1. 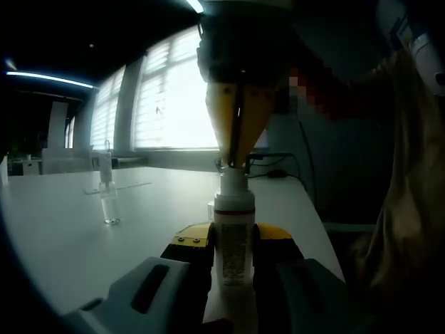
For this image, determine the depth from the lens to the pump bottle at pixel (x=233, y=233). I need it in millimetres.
96
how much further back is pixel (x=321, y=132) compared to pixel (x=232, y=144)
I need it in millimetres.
908
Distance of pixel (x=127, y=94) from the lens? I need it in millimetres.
1935
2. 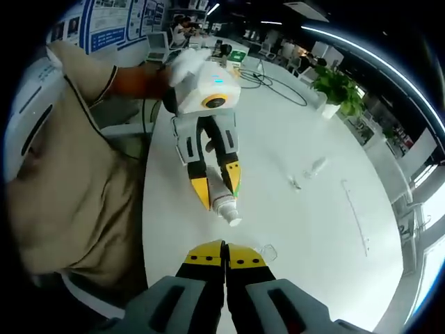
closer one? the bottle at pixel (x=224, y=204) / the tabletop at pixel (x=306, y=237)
bottle
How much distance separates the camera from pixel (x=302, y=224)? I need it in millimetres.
277
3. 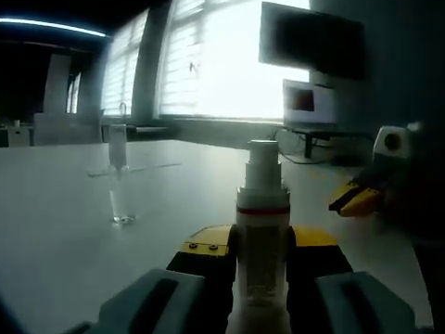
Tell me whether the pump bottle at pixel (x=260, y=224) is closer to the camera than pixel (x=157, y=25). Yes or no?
Yes
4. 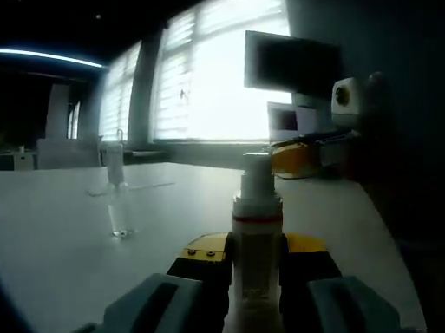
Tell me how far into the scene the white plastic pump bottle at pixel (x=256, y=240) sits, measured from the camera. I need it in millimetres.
91
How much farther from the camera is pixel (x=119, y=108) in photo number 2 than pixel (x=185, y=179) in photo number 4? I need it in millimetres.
137
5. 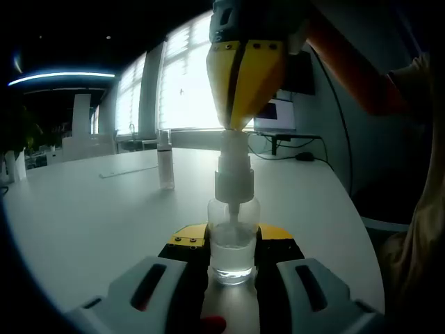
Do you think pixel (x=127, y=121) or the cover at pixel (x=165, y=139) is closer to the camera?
cover at pixel (x=165, y=139)
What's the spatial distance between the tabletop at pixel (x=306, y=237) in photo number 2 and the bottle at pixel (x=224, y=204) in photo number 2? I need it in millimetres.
212
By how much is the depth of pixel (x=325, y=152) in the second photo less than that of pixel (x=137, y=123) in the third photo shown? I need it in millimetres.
1863
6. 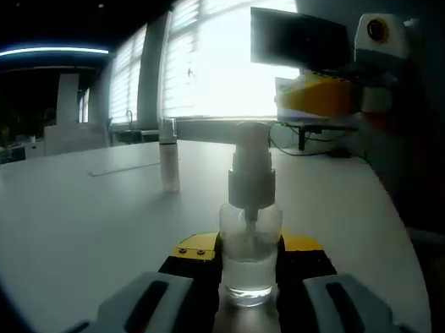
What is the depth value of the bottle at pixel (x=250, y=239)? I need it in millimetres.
82
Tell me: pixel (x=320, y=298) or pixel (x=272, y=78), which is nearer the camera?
pixel (x=320, y=298)
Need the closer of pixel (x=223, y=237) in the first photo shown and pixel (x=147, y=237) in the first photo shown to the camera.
pixel (x=223, y=237) in the first photo shown
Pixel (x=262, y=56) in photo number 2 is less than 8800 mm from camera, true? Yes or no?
Yes
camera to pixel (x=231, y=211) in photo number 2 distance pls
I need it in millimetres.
175
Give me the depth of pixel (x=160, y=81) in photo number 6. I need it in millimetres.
2074
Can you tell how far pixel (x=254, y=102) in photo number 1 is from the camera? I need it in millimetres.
96
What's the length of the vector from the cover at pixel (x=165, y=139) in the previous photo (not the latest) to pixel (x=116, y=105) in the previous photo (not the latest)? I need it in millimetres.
4366
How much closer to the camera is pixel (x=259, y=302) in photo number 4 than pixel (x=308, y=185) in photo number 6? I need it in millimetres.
221
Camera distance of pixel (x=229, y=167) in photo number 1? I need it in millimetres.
103
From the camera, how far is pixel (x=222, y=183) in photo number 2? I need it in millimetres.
212
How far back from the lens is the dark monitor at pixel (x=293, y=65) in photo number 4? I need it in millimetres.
845
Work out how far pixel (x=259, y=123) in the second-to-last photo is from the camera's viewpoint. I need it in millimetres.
892
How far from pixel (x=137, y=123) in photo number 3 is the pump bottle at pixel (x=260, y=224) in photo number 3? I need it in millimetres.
2568
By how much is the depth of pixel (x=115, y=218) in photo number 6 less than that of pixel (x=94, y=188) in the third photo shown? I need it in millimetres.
125
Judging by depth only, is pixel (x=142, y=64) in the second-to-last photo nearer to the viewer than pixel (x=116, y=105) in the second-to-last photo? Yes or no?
Yes
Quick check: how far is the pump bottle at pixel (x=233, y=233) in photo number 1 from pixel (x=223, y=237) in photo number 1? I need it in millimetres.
7
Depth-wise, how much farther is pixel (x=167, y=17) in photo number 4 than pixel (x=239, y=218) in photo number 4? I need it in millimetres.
1956
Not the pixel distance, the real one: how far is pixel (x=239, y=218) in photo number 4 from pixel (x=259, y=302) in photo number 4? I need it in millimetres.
60
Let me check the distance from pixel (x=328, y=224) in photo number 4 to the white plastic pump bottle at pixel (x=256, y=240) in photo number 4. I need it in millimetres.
217
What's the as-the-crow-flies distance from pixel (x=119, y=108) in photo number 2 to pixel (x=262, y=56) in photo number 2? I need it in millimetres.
4938
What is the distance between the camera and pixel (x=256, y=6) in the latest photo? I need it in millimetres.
1124
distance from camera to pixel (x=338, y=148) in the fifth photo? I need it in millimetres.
743
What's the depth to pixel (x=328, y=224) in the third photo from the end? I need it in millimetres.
243
